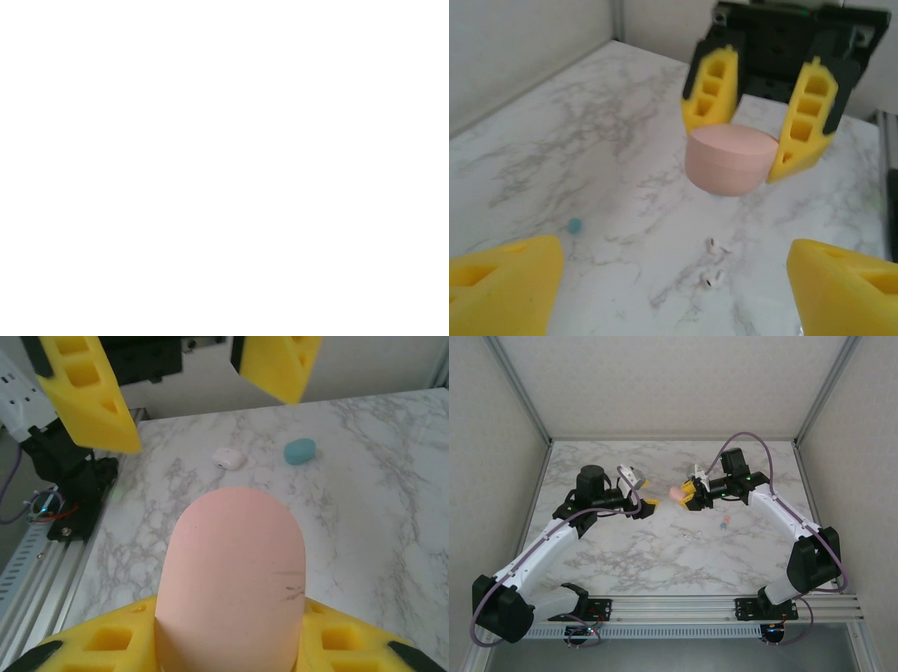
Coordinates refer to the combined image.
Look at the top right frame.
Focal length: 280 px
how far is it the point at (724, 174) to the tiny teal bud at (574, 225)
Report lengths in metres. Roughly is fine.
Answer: About 0.30m.
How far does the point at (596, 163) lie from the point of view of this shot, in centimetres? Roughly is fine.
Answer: Roughly 47cm from the viewpoint.
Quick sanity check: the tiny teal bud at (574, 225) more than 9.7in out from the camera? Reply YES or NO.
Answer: YES.
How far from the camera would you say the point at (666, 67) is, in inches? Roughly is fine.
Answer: Around 28in.
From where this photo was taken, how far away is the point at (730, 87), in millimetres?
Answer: I'd estimate 161mm.
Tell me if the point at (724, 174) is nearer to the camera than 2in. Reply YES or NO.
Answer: NO.
